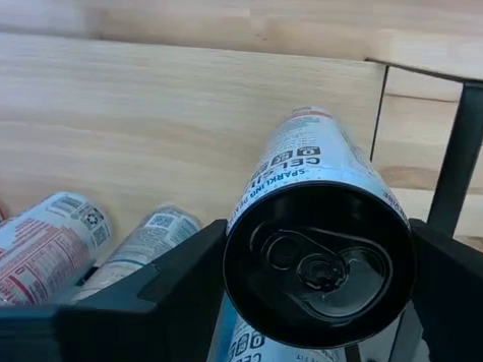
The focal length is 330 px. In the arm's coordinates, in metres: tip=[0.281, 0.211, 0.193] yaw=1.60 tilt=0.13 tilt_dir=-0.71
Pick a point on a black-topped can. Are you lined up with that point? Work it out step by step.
Black-topped can: pixel (319, 258)
Where the gripper would land: (319, 239)
Error right in the picture ≈ 0.000 m
Error up in the picture ≈ 0.006 m (measured in the arm's xy plane; from this camera angle, the point appears below the landing spot)
Picture right, in the arm's axes = (cos(yaw), sin(yaw)) = (cos(1.60), sin(1.60)) = (-0.029, 1.000)
Picture up, in the arm's axes = (-sin(yaw), cos(yaw)) = (-1.000, -0.029)
Move = error right × picture right + error up × picture up = 0.000 × (-0.029, 1.000) + 0.006 × (-1.000, -0.029) = (-0.006, 0.000) m
Goal = tip + move = (0.281, 0.211) + (-0.006, 0.000) = (0.275, 0.211) m
Distance to move = √((-0.006)² + 0.000²) = 0.006 m
Lined up (within 0.02 m)? 0.006 < 0.02, so yes
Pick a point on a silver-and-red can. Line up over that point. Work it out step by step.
Silver-and-red can: pixel (31, 257)
Where the gripper would land: (319, 239)
Error right in the picture ≈ -0.179 m
Error up in the picture ≈ -0.070 m
Picture right, in the arm's axes = (cos(yaw), sin(yaw)) = (cos(1.60), sin(1.60)) = (-0.029, 1.000)
Picture up, in the arm's axes = (-sin(yaw), cos(yaw)) = (-1.000, -0.029)
Move = error right × picture right + error up × picture up = -0.179 × (-0.029, 1.000) + (-0.070) × (-1.000, -0.029) = (0.075, -0.177) m
Goal = tip + move = (0.281, 0.211) + (0.075, -0.177) = (0.356, 0.034) m
Distance to move = √(0.075² + (-0.177)²) = 0.192 m
Lined up before the move (within 0.02 m)? 0.192 ≥ 0.02, so no
